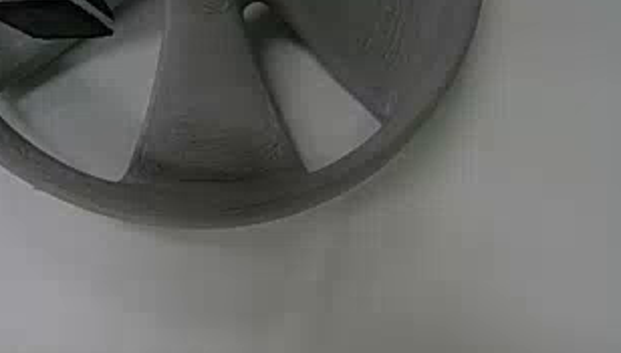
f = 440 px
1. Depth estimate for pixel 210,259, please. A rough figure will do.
About 25 cm.
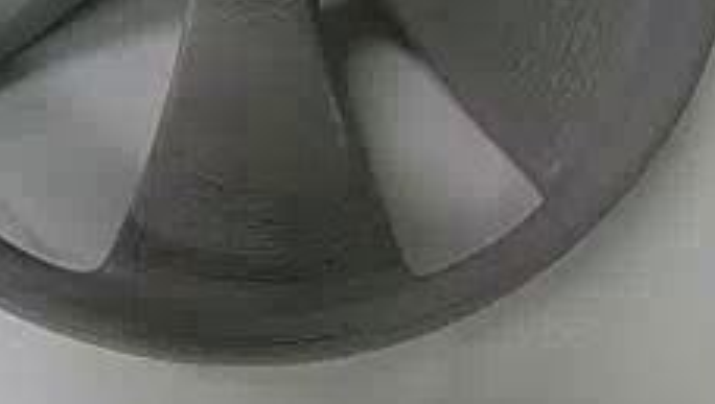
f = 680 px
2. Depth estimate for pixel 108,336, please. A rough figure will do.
About 20 cm.
